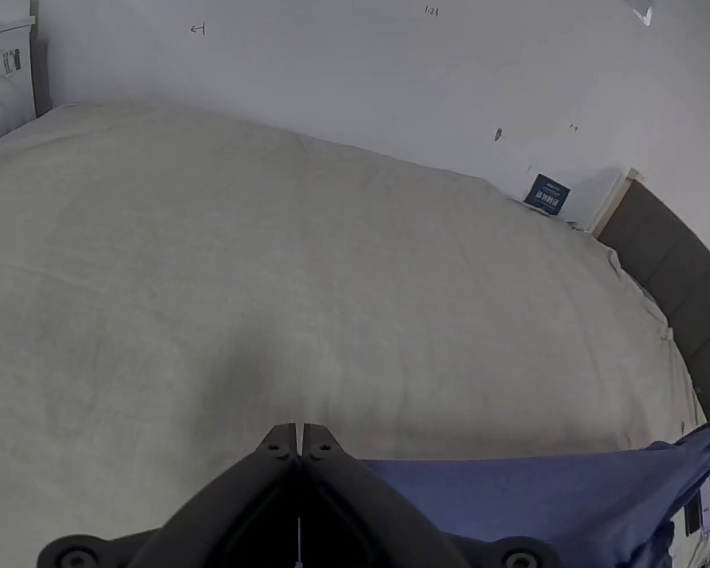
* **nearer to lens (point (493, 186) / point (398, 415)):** point (398, 415)
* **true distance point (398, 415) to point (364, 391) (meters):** 0.045
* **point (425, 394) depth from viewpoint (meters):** 0.353
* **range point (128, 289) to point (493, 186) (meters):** 1.085
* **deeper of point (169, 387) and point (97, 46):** point (97, 46)
